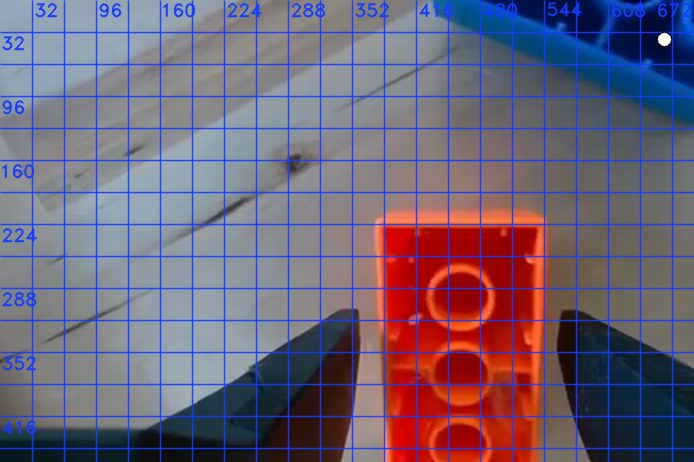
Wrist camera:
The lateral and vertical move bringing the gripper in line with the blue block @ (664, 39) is 3 centimeters right and 6 centimeters up.
